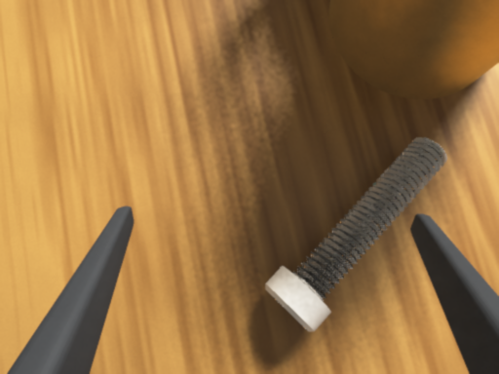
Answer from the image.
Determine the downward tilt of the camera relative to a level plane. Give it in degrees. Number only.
79
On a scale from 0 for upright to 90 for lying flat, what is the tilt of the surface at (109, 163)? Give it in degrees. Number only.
90
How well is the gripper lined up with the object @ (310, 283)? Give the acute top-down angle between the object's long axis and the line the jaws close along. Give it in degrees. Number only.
47
